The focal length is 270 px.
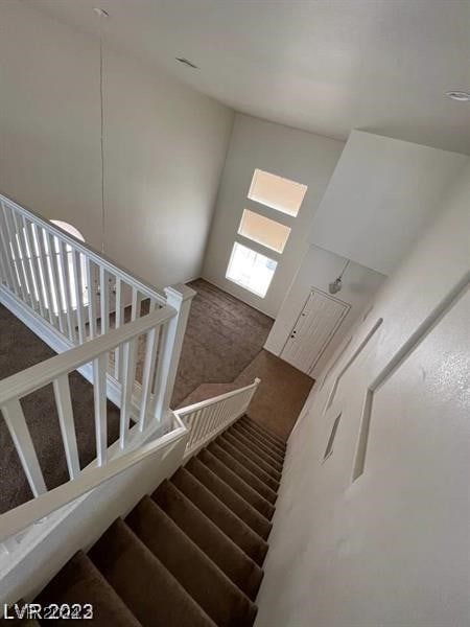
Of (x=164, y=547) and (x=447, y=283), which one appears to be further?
(x=164, y=547)

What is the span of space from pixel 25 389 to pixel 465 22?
6.98 feet

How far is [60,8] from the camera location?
2.70 m

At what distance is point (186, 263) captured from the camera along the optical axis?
7.48 m

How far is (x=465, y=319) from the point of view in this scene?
97cm

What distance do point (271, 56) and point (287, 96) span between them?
1.33m

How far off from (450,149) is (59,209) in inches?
215

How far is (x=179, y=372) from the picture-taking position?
206 inches

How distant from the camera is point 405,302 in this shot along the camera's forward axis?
2.00m

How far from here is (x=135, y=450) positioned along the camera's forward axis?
1.47 metres

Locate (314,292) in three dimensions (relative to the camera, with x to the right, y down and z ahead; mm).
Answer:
(1597, -428, 5352)

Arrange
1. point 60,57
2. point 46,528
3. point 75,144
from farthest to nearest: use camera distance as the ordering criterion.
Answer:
point 75,144
point 60,57
point 46,528

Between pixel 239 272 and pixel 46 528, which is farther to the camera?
pixel 239 272

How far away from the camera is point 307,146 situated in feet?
18.5

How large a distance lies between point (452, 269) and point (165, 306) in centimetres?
157

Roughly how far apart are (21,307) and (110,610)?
7.27 ft

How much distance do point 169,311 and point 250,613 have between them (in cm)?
177

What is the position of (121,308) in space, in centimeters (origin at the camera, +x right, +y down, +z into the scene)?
(-75, -3, 178)

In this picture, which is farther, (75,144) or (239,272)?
(239,272)

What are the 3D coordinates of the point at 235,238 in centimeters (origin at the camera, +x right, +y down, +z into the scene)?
(1, -206, 738)

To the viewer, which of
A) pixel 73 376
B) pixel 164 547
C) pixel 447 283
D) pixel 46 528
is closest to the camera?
pixel 46 528

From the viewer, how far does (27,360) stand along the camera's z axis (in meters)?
2.09

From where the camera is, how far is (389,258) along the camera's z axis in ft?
13.8
